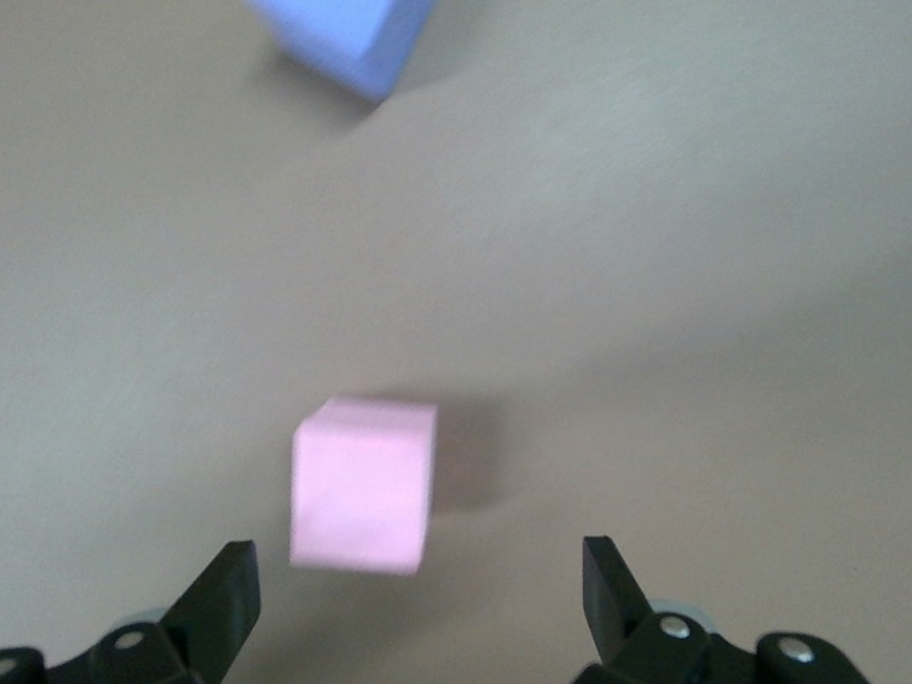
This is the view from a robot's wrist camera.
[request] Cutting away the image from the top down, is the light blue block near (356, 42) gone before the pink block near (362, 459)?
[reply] yes
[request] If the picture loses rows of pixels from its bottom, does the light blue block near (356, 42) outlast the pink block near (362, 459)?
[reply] yes
